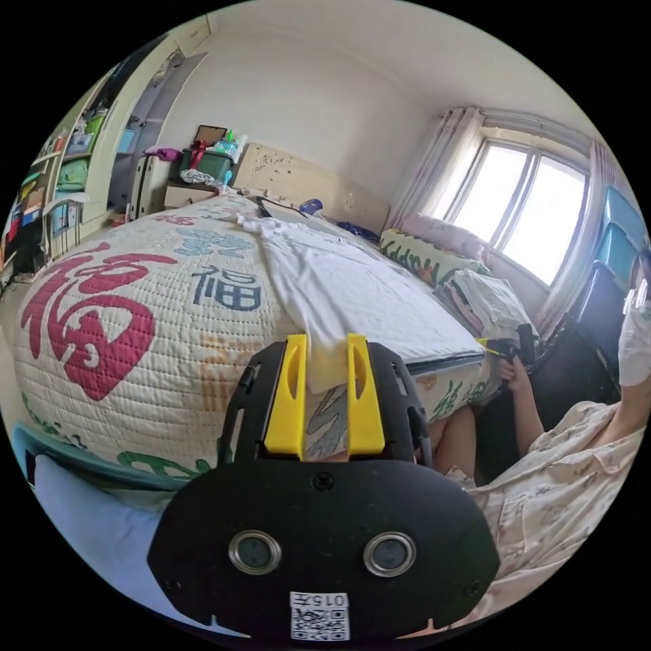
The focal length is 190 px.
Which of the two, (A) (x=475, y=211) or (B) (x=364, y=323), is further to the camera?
(A) (x=475, y=211)

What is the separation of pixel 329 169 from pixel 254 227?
205.7cm

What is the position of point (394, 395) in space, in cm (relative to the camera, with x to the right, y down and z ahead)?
(2.9, 2.8, 7.9)

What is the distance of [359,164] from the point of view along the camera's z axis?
1.757m

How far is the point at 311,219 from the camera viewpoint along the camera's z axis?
1390mm

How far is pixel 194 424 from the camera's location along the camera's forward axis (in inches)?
4.81

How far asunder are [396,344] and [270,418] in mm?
184

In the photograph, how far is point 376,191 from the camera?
2031 millimetres

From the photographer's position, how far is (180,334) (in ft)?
0.432

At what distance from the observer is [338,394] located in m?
0.181

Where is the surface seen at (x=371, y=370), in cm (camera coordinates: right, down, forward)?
(2.1, 1.9, 9.1)

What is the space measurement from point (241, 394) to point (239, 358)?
0.285ft

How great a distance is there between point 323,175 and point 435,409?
2.396 metres

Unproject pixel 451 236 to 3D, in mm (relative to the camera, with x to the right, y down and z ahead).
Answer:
(847, -655, 1058)

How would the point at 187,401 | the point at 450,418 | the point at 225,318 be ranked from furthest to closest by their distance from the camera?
the point at 450,418 → the point at 225,318 → the point at 187,401

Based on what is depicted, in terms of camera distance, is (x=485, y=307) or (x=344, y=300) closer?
(x=344, y=300)

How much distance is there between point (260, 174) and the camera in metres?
1.483

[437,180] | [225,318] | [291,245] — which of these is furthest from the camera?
[437,180]

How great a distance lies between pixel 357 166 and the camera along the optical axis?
177.1cm

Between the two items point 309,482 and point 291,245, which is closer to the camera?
point 309,482

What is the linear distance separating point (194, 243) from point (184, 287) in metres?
0.153

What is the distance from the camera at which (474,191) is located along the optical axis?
54.95 inches

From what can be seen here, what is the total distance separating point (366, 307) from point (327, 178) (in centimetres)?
226.8
